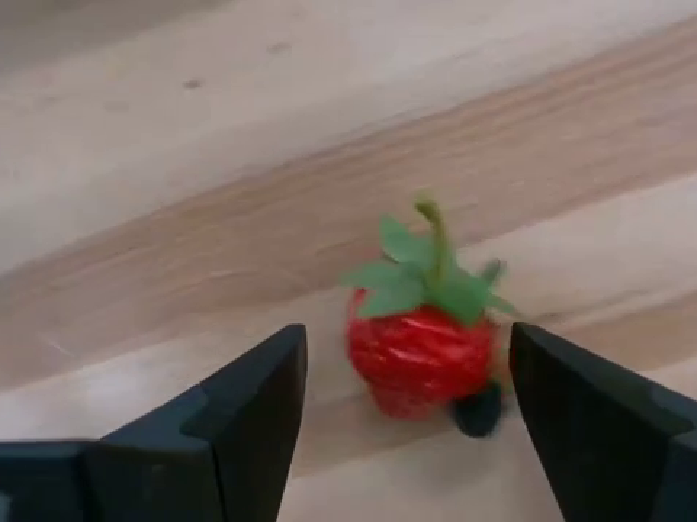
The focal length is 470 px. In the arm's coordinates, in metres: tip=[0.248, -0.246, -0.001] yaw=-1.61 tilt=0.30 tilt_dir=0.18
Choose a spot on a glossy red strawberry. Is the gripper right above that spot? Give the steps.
Glossy red strawberry: pixel (423, 344)
Where the gripper would land: (416, 344)
Error right in the image ≈ 0.001 m
Error up in the image ≈ 0.005 m
Image right, in the arm's axes = (cos(yaw), sin(yaw)) = (cos(-1.61), sin(-1.61)) = (-0.039, -0.999)
Image up, in the arm's axes = (-sin(yaw), cos(yaw)) = (0.999, -0.039)
Move = error right × image right + error up × image up = 0.001 × (-0.039, -0.999) + 0.005 × (0.999, -0.039) = (0.005, -0.001) m
Goal = tip + move = (0.248, -0.246) + (0.005, -0.001) = (0.253, -0.247) m
Distance to move = √(0.005² + (-0.001)²) = 0.005 m
Lined up (within 0.02 m)? 0.005 < 0.02, so yes
